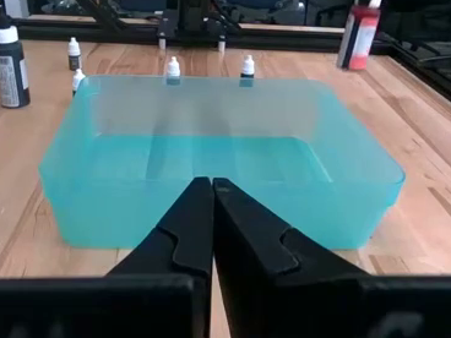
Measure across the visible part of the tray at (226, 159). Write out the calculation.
True size ≈ 24.9 cm
Opposite edges: (42, 161), (397, 163)
Apparent size = sqrt((397 - 42)^2 + (163 - 161)^2) = 355 px
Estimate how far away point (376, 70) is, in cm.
65.4
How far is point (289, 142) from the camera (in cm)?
43.7
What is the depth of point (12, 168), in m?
0.381
